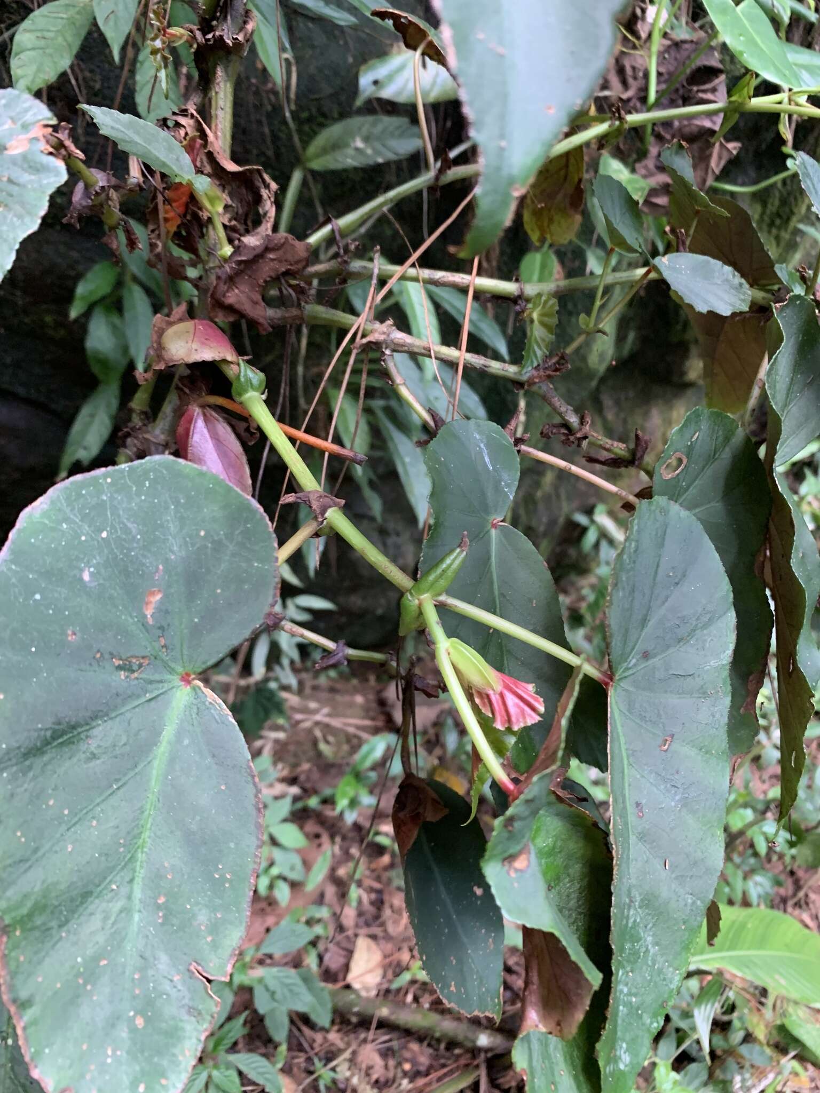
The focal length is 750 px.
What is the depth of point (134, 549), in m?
0.257
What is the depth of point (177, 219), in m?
0.366
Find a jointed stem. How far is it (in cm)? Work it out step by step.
Position in the image: (460, 694)
Edges: (421, 598), (506, 792)
Apparent size = √((506 − 421)² + (792 − 598)²) = 212 px
Physical size ≈ 7.3 cm
Depth = focal length × physical size / apparent size = 750 × 7.3 / 212 = 25.8 cm
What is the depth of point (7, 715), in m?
0.237
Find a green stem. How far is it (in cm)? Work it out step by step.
Position in the image: (482, 282)
Edges: (305, 272), (656, 279)
Apparent size = √((656 − 305)² + (279 − 272)²) = 351 px
Physical size ≈ 19.0 cm
Depth = focal length × physical size / apparent size = 750 × 19.0 / 351 = 40.6 cm
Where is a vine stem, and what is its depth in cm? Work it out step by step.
Position in the image: (376, 554)
Edges: (222, 367), (606, 686)
Apparent size = √((606 − 222)² + (686 − 367)²) = 499 px
Physical size ≈ 20.2 cm
Depth = focal length × physical size / apparent size = 750 × 20.2 / 499 = 30.4 cm
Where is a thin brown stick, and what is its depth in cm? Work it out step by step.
Position in the image: (464, 333)
Edges: (452, 419), (476, 255)
Apparent size = √((476 − 452)² + (419 − 255)²) = 166 px
Physical size ≈ 8.8 cm
Depth = focal length × physical size / apparent size = 750 × 8.8 / 166 = 39.8 cm
